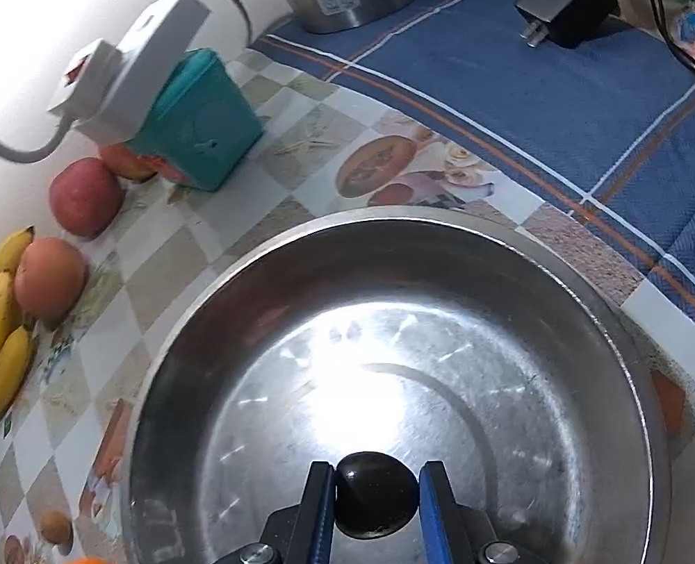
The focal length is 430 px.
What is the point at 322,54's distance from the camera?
34.5cm

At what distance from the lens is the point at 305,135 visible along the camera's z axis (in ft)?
0.947

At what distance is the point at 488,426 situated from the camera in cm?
15.5

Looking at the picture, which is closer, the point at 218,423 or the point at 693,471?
the point at 693,471

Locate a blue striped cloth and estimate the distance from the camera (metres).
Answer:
(618, 117), 0.201 metres

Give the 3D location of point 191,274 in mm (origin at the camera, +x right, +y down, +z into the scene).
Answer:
(-101, -8, 266)

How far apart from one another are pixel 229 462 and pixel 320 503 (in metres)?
0.121

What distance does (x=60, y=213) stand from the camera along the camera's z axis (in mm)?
330

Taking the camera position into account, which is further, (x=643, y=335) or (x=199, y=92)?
(x=199, y=92)

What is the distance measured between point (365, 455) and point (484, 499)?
0.213ft

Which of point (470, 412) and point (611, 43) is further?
point (611, 43)

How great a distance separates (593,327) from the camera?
12.8 centimetres

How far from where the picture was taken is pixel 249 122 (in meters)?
0.299

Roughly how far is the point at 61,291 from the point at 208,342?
0.204 m

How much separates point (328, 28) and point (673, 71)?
300 millimetres

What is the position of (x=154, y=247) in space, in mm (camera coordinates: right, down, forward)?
(-145, -31, 300)

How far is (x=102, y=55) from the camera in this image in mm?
195

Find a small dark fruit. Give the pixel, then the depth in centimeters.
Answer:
(378, 499), 10.4 centimeters

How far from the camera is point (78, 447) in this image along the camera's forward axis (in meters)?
0.246
